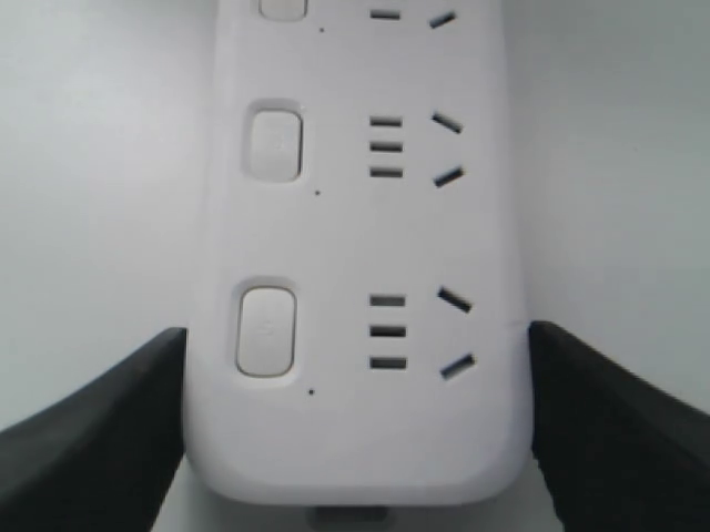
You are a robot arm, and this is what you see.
**Estimate depth: the end switch.**
The camera is 10.1cm from the end switch.

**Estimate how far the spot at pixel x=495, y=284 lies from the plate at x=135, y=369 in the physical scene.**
No plate in view, so I can't say.

**Is the camera closer to the spot at pixel x=85, y=402 than to the spot at pixel x=323, y=235?**
yes

**Is the spot at pixel x=518, y=165 nearer to the point the photo was taken from than the power strip at x=355, y=421?**
no

